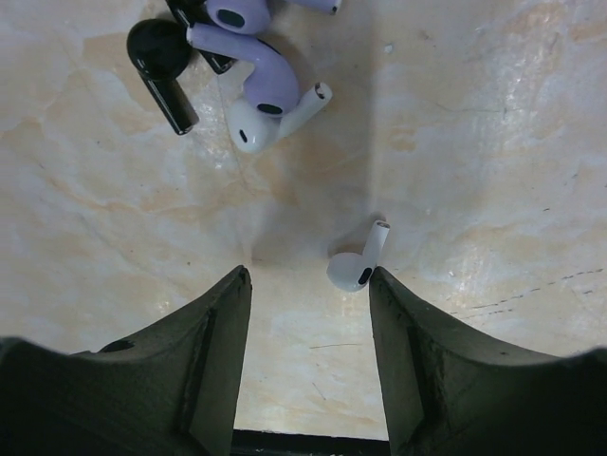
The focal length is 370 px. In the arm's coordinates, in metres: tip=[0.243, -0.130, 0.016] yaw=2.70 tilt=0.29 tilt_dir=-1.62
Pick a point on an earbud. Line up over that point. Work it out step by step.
Earbud: pixel (270, 87)
Where the gripper would land: (312, 266)
Gap right in the picture: about -0.009 m
Gap up in the picture: about 0.075 m
Picture right, in the arm's axes = (cos(yaw), sin(yaw)) = (cos(2.70), sin(2.70)) = (-0.904, 0.427)
Picture up, in the arm's axes = (-sin(yaw), cos(yaw)) = (-0.427, -0.904)
Move = gap right * picture right + gap up * picture up = -0.009 * (-0.904, 0.427) + 0.075 * (-0.427, -0.904) = (-0.024, -0.072) m
Goal = tip + move = (0.243, -0.130) + (-0.024, -0.072) = (0.219, -0.202) m
Distance to move = sqrt((-0.024)^2 + (-0.072)^2) = 0.076 m
Lined up already (within 0.02 m)? 0.076 >= 0.02, so no
